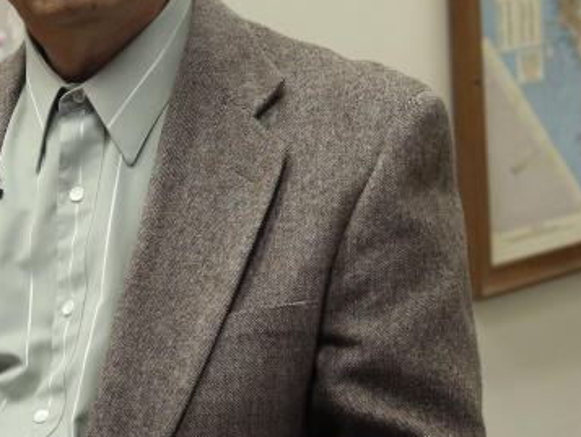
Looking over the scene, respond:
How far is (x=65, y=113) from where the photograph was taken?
2.00 meters

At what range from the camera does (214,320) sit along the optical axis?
1791 millimetres

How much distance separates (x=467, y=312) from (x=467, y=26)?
4.67 ft

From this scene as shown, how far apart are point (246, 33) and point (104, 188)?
0.76 feet

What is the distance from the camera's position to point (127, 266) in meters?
1.86

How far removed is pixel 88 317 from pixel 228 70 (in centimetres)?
30

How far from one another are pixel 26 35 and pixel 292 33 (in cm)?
98

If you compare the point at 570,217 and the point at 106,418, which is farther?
the point at 570,217

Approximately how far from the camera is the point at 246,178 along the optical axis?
1.86m

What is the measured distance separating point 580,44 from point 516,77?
190mm

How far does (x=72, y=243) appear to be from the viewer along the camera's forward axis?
6.35 ft

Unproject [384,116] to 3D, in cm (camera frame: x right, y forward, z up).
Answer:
(10, 186, 11)

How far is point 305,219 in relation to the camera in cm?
181

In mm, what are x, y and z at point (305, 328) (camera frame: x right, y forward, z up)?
(15, 1789, -109)

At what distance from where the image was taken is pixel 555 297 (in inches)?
135

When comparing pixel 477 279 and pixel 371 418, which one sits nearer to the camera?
pixel 371 418

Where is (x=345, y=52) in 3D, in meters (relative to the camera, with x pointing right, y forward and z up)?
(0.09, 3.06, 0.28)

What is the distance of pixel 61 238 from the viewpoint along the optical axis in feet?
6.38

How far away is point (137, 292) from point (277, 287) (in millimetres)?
145

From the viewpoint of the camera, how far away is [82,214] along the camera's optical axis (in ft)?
6.39

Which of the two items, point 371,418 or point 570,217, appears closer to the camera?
point 371,418
